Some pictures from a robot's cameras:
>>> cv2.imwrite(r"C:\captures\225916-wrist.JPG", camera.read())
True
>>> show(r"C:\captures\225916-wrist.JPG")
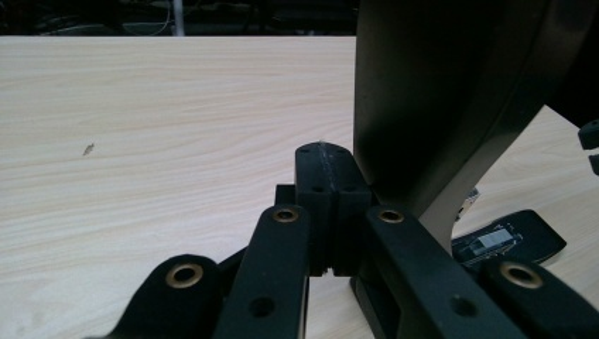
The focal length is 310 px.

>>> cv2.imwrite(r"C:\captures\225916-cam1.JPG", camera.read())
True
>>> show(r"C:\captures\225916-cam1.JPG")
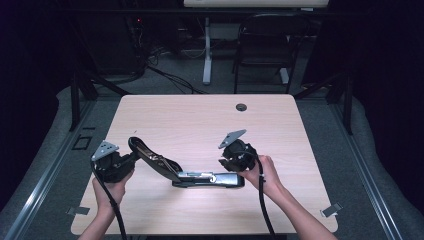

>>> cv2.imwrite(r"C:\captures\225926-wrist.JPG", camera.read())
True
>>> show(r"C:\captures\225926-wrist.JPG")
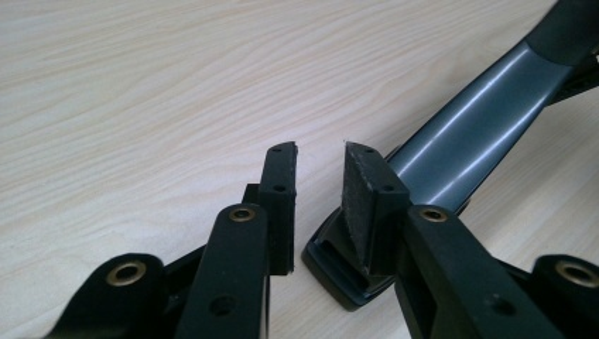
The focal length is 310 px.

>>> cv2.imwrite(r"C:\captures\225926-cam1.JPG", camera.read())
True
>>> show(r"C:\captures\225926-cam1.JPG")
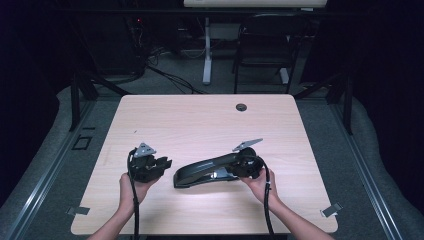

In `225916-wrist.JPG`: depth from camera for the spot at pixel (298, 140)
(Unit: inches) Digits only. 13.7
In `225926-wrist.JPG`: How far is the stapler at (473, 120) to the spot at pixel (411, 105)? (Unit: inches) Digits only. 4.7
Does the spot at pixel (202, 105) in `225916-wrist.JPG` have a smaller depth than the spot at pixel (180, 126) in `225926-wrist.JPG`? No.
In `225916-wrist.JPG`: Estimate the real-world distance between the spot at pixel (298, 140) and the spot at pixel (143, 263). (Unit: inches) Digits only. 7.8
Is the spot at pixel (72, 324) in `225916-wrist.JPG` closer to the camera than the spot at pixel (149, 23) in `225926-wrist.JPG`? Yes.
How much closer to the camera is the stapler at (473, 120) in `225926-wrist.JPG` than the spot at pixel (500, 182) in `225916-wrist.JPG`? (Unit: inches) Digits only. 8.5
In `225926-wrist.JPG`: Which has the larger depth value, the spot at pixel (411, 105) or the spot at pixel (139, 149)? spot at pixel (411, 105)
